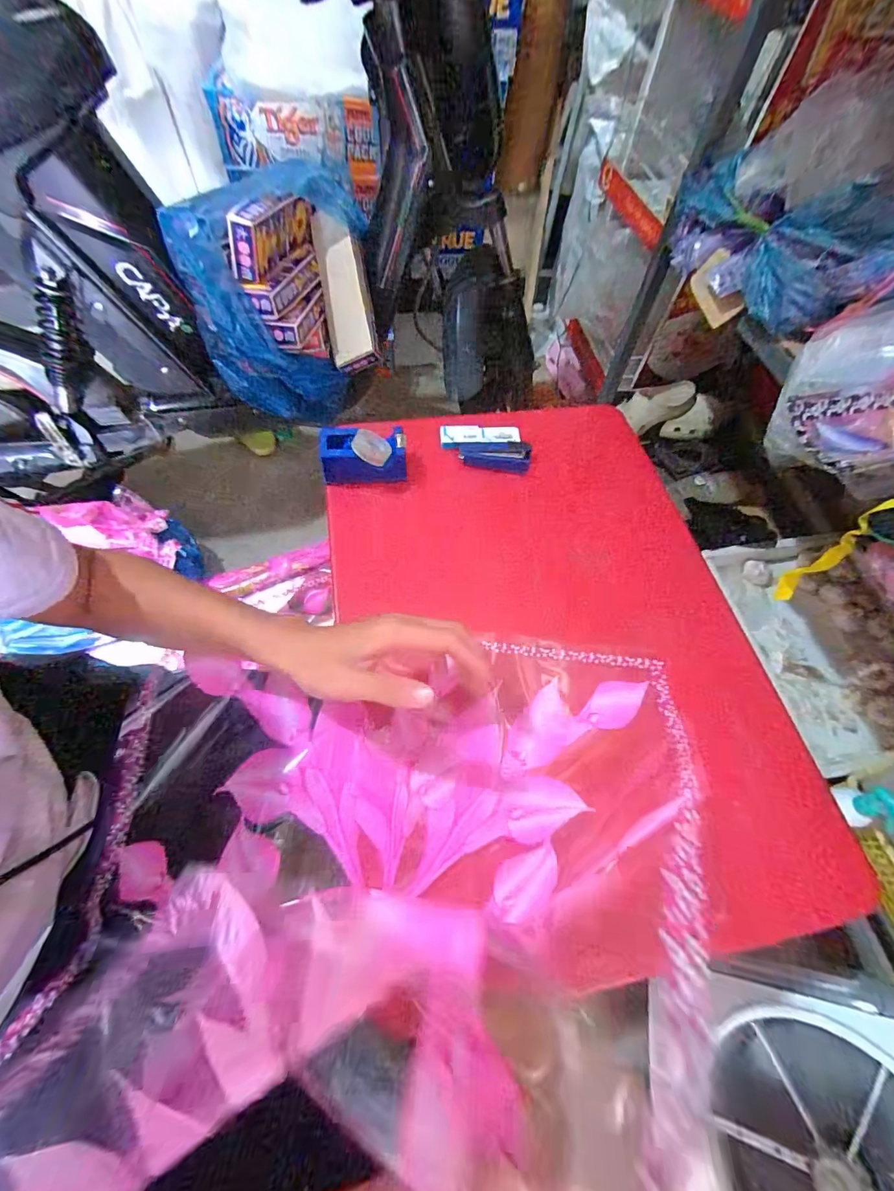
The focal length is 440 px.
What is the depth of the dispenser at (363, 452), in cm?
53.6
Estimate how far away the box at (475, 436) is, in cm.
59.0
